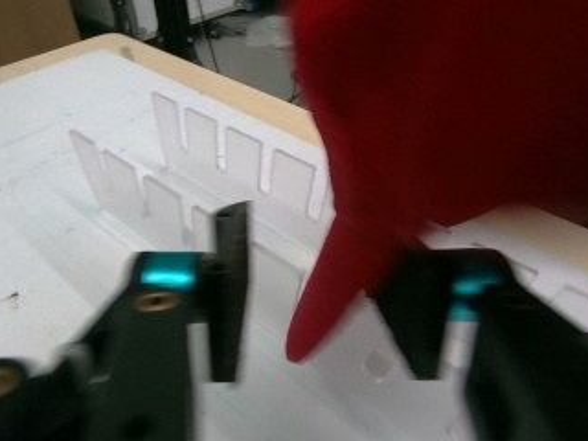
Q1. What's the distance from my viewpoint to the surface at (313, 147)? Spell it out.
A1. Thirty-seven centimetres

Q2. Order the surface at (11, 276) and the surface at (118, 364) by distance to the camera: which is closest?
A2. The surface at (118, 364)

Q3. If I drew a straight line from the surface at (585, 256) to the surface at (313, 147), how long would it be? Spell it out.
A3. Twenty-two centimetres

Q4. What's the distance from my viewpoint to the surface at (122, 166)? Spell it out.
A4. Twenty-two centimetres

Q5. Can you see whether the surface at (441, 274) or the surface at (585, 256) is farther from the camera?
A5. The surface at (585, 256)

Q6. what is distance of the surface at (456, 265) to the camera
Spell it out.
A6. Nine centimetres

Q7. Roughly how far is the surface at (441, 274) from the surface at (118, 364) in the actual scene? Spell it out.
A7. Six centimetres

